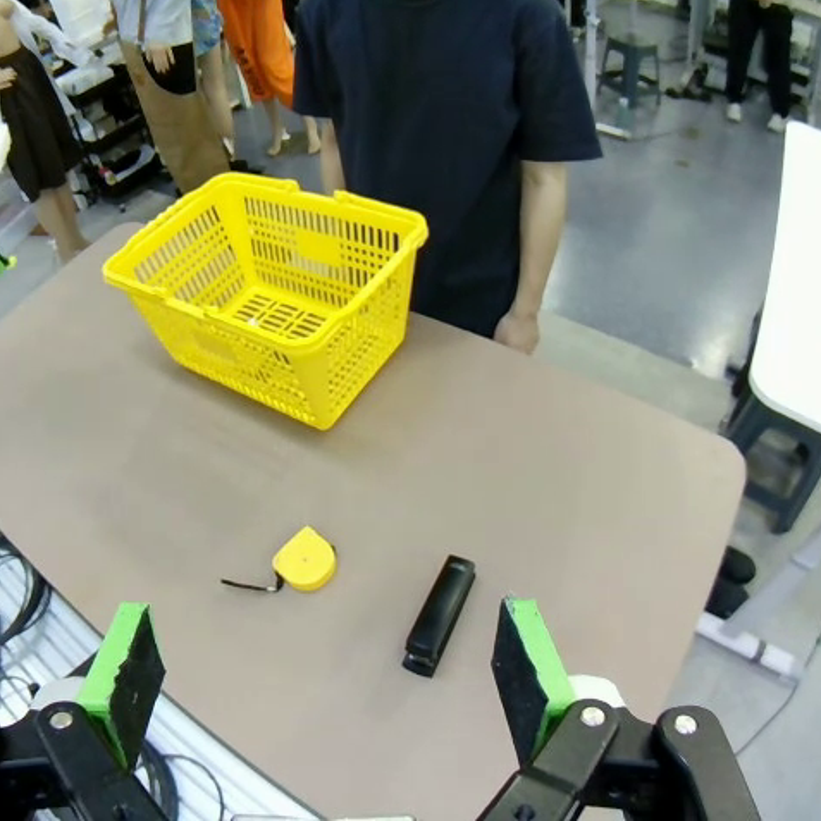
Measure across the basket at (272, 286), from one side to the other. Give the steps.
Real size ≈ 27.7 cm
Edge pixels: (216, 381), (305, 193)
Apparent size = √((305 − 216)² + (381 − 193)²) = 208 px
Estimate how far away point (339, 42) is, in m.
0.79
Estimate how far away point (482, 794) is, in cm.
48.1
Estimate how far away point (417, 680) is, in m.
0.56
